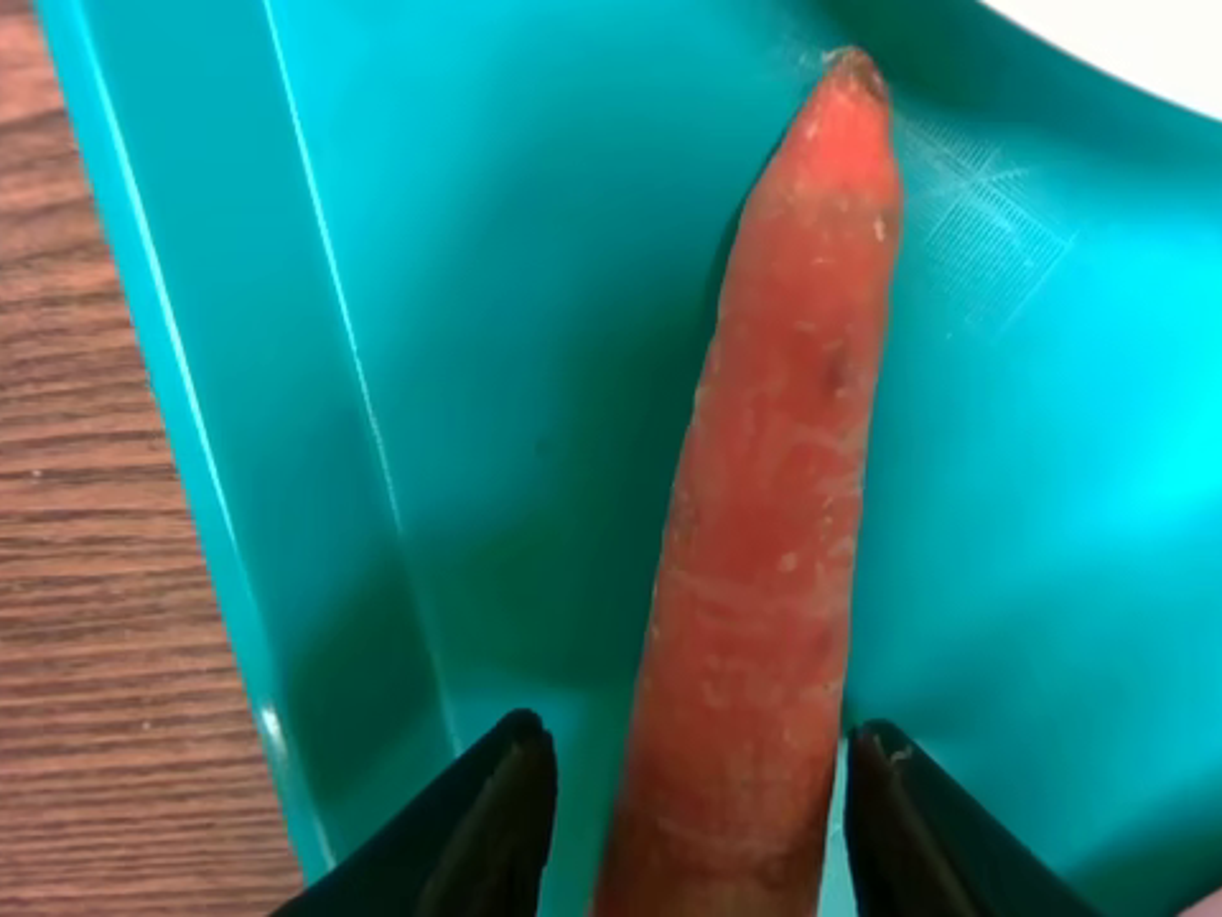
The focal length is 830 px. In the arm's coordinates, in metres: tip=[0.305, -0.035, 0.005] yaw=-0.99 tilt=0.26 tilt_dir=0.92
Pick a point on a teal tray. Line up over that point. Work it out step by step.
Teal tray: pixel (1185, 607)
Where the gripper would land: (694, 753)
Gap right in the picture ~ 0.056 m
Gap up in the picture ~ 0.017 m
Picture right, in the arm's axes = (cos(yaw), sin(yaw)) = (cos(-0.99), sin(-0.99)) = (0.549, -0.836)
Picture up, in the arm's axes = (-sin(yaw), cos(yaw)) = (0.836, 0.549)
Move = gap right * picture right + gap up * picture up = 0.056 * (0.549, -0.836) + 0.017 * (0.836, 0.549) = (0.045, -0.037) m
Goal = tip + move = (0.305, -0.035) + (0.045, -0.037) = (0.350, -0.072) m
Length of the move = sqrt(0.045**2 + (-0.037)**2) = 0.058 m
Already lined up (within 0.02 m)? 0.058 >= 0.02, so no
